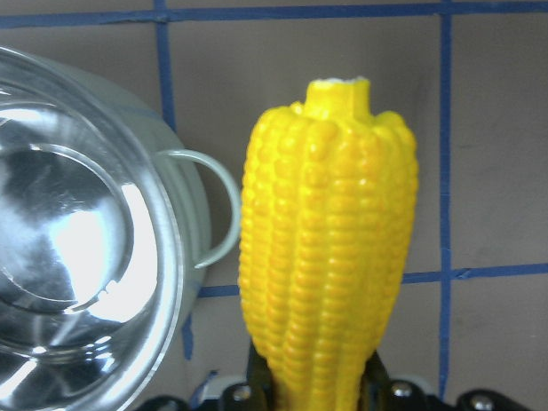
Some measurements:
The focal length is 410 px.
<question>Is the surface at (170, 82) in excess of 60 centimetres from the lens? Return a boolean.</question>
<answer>false</answer>
